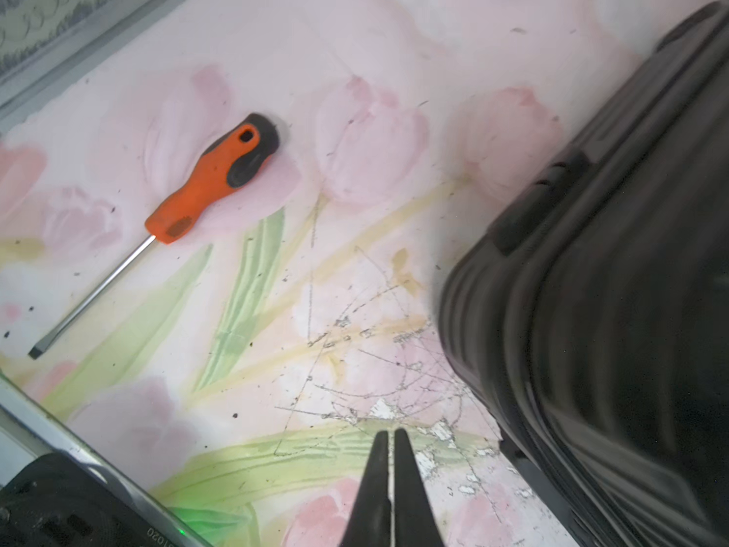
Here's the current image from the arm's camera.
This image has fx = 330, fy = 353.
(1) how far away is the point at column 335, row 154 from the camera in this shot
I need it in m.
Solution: 0.256 metres
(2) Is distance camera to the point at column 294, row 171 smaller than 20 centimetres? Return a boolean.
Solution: false
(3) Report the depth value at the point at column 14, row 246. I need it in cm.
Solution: 22.1 centimetres
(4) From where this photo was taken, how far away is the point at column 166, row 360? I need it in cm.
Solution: 23.4 centimetres
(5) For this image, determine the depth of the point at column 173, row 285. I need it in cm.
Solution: 23.6 centimetres
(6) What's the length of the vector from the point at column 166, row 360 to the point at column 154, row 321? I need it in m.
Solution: 0.026 metres
